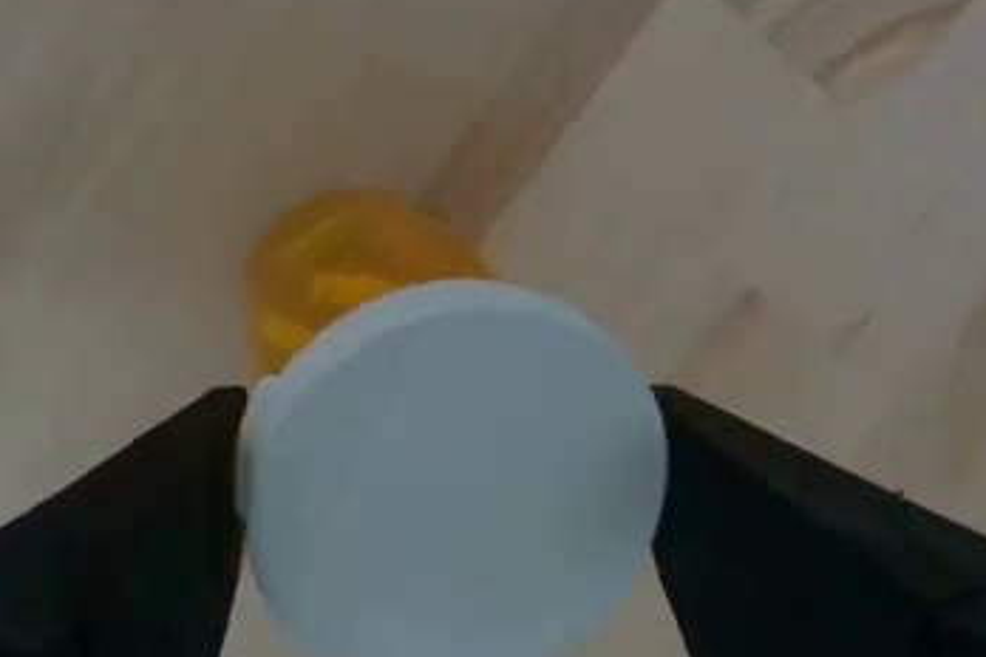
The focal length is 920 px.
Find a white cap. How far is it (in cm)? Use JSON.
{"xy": [457, 448], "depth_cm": 9.1}
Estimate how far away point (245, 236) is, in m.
0.149
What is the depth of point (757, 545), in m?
0.079
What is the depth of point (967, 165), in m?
0.168
